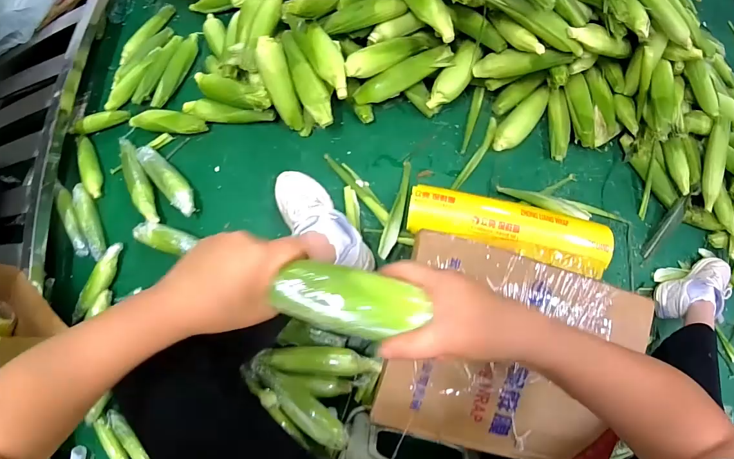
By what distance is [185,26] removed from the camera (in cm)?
102.3

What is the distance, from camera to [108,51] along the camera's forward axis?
3.365 ft

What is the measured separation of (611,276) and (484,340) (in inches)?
26.57

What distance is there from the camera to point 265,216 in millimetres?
841

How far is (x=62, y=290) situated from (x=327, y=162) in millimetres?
835

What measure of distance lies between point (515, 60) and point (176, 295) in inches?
28.04

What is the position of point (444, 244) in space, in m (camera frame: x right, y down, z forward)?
(0.118, 0.020, 0.594)

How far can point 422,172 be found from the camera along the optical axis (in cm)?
83.5

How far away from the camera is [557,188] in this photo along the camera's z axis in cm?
80.5

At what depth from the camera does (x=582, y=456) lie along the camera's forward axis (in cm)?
49.2

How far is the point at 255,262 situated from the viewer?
314mm

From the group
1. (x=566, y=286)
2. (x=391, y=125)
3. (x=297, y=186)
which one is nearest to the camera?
(x=566, y=286)

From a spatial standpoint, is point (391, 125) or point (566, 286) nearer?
point (566, 286)

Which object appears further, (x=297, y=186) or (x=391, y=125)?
(x=391, y=125)

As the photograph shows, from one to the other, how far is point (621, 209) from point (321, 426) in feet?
2.64

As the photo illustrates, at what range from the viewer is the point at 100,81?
39.75 inches

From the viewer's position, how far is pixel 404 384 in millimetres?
554

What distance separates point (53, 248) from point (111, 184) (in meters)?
0.26

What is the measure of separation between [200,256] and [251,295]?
0.174ft

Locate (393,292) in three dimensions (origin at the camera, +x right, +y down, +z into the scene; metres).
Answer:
(0.022, 0.052, 0.325)

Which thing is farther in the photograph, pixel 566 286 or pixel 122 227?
pixel 122 227

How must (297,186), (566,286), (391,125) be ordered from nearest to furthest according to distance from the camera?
(566,286)
(297,186)
(391,125)

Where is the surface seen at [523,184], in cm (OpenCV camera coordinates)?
(34.2, -10.5, 81.4)
